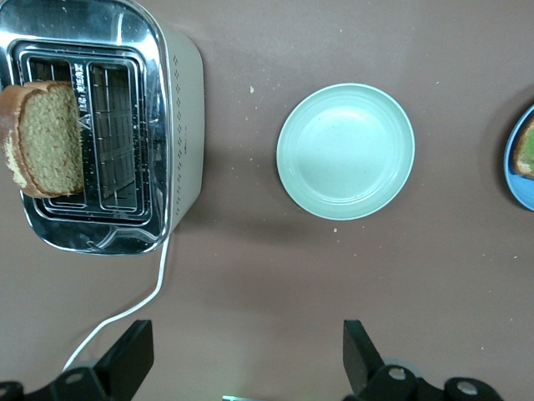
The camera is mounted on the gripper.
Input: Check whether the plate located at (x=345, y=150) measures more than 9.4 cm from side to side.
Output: yes
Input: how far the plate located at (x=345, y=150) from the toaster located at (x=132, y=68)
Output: 31.1 cm
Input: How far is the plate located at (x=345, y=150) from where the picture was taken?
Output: 48.4 cm
